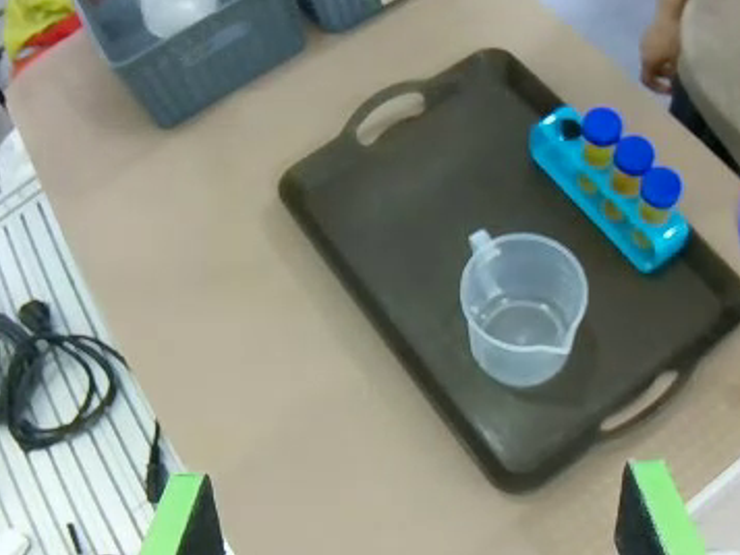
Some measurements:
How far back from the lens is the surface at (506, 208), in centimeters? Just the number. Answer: 71.4
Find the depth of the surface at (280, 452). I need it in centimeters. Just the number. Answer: 65.2
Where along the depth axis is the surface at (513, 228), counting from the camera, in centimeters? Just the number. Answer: 70.5
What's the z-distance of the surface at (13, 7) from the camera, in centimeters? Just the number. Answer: 196.0
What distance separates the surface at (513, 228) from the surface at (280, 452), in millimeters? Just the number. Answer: 299
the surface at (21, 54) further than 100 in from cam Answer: No.
